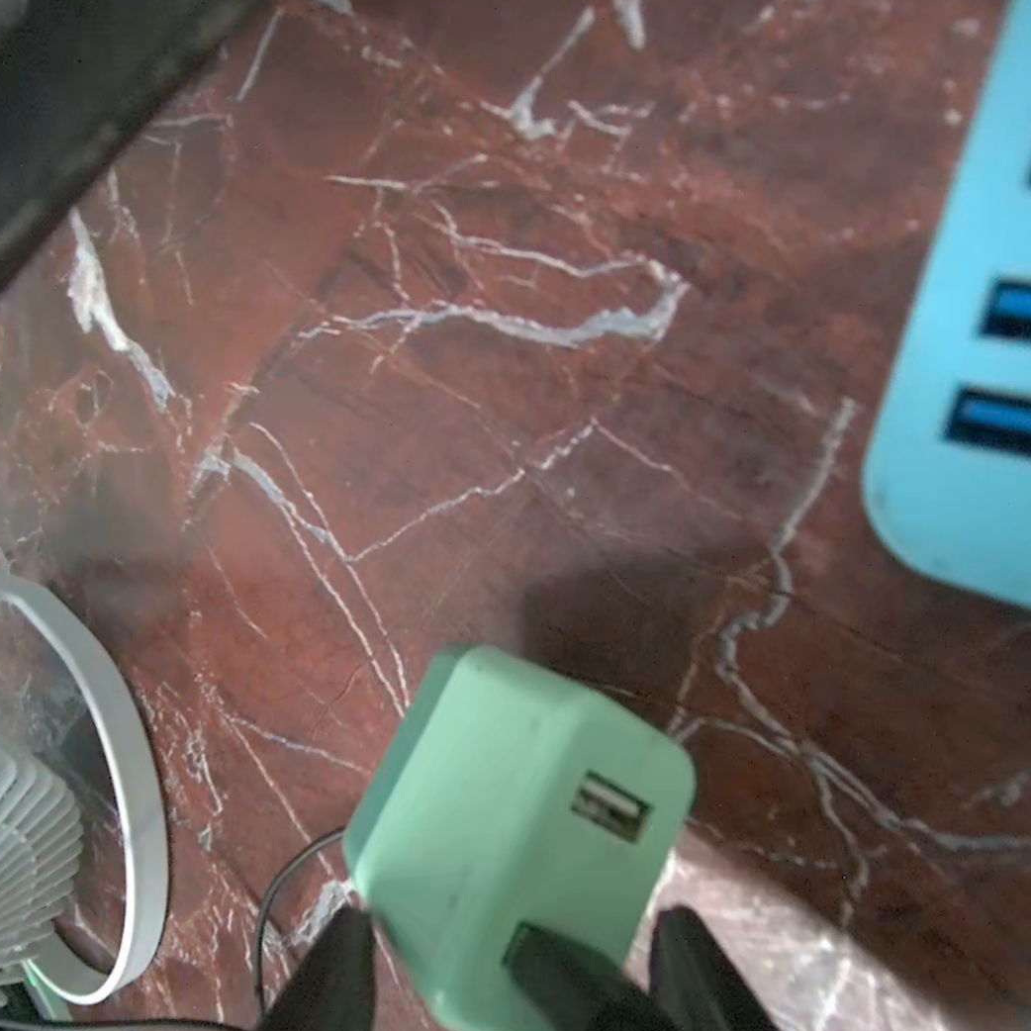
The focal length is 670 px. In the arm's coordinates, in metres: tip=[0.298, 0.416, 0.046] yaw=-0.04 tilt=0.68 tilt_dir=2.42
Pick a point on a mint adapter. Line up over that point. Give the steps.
Mint adapter: pixel (510, 841)
Spot straight below the gripper: (515, 943)
Error right in the image ~ 0.003 m
Error up in the image ~ 0.018 m
Image right, in the arm's axes = (cos(yaw), sin(yaw)) = (cos(-0.04), sin(-0.04)) = (0.999, -0.040)
Image up, in the arm's axes = (-sin(yaw), cos(yaw)) = (0.040, 0.999)
Move = error right * image right + error up * image up = 0.003 * (0.999, -0.040) + 0.018 * (0.040, 0.999) = (0.004, 0.018) m
New position = tip + move = (0.298, 0.416) + (0.004, 0.018) = (0.302, 0.434) m
Distance to move = sqrt(0.004**2 + 0.018**2) = 0.018 m
Lined up already (within 0.02 m)? 0.018 < 0.02, so yes
